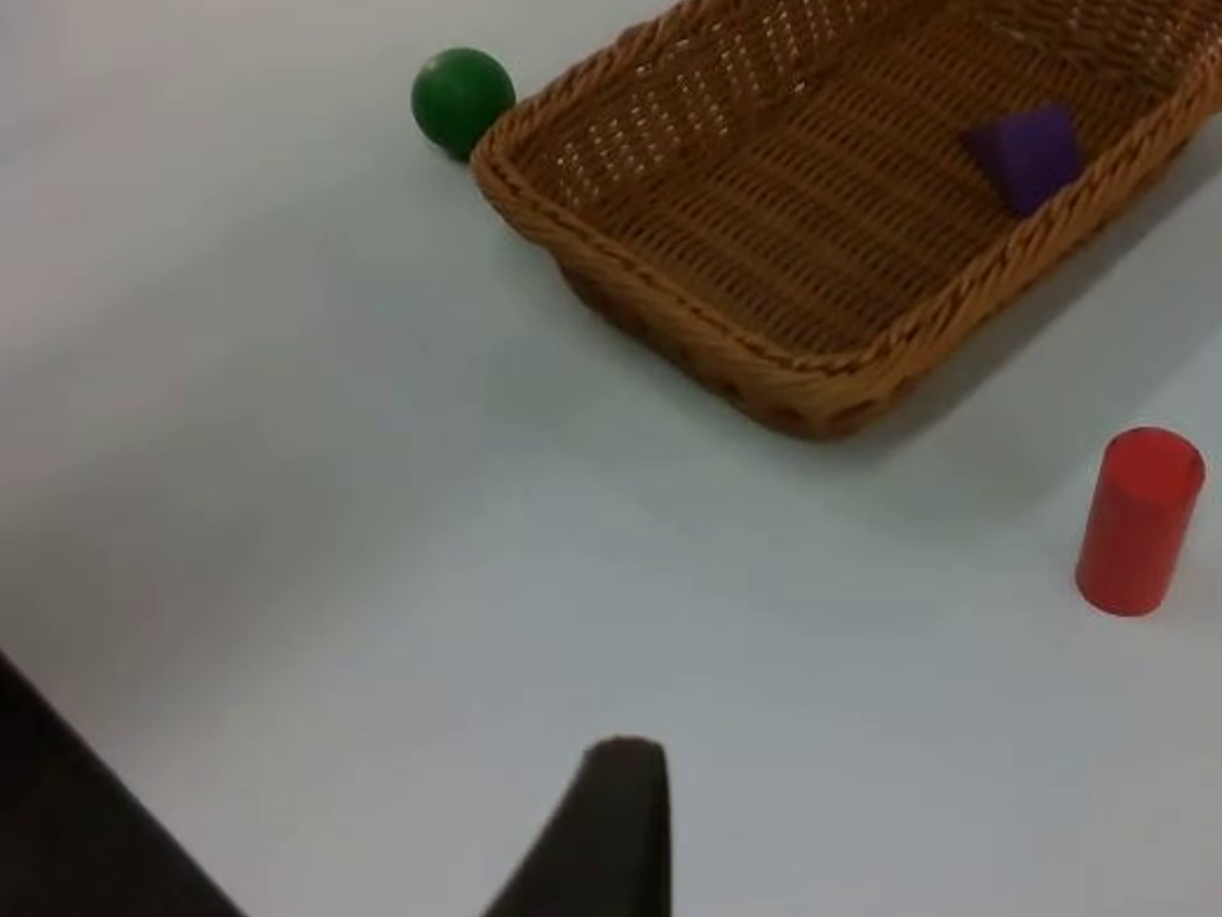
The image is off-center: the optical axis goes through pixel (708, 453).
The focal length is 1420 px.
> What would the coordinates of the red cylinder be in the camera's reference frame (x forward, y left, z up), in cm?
(41.2, -12.7, -0.8)
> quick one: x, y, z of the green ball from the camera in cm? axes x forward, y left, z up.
(60.5, 10.3, 15.3)
